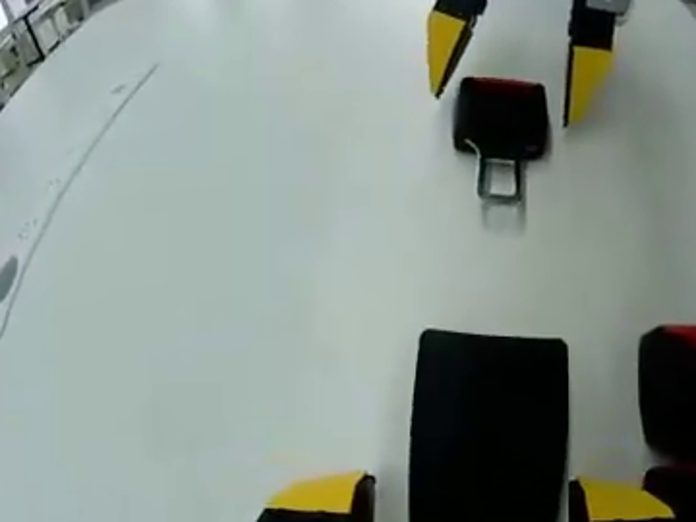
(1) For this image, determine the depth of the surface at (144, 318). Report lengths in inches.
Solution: The camera is 7.7 in from the surface at (144, 318).
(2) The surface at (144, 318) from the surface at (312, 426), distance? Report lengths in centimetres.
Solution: Roughly 10.9 cm.
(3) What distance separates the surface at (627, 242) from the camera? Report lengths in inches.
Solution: 6.4 in, roughly.
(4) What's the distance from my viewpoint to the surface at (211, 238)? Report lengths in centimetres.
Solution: Depth: 21.2 cm.
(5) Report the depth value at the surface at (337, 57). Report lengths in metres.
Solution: About 0.279 m.
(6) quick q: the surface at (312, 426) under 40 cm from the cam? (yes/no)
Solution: yes
